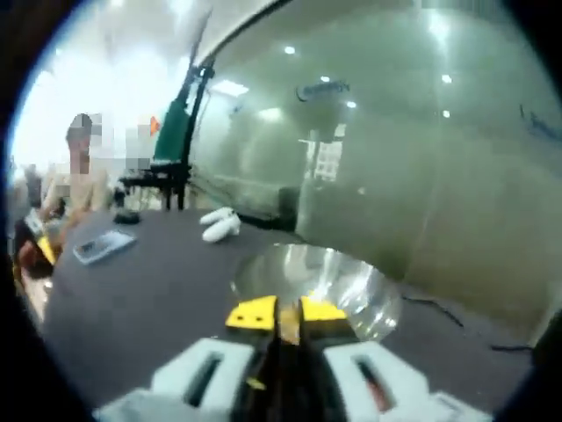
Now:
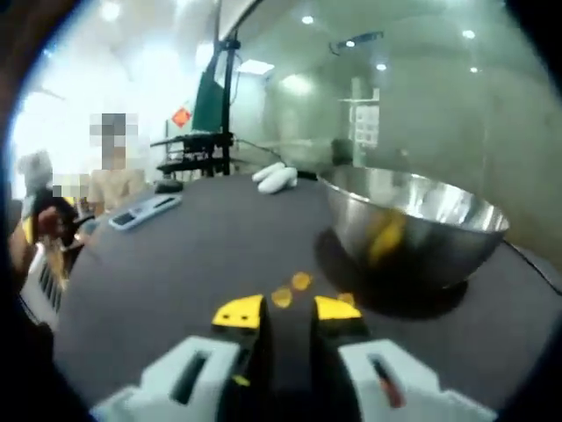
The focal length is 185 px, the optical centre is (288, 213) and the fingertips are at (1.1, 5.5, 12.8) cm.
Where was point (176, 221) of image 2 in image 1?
[135, 259]
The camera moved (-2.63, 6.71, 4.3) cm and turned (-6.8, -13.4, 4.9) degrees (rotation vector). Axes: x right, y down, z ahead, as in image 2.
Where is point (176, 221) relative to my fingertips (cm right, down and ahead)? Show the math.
In image 1: (135, 259)
Lens distortion: too large to triangulate
Depth by eye ≈ 26.5 cm
Right of the camera ≈ -18.4 cm
Down from the camera ≈ 1.3 cm
Offset = (right, down, depth) − fingertips = (-18.4, 1.3, 26.5) − (1.1, 5.5, 12.8) = (-19.5, -4.2, 13.7) cm
Between the fingers? no
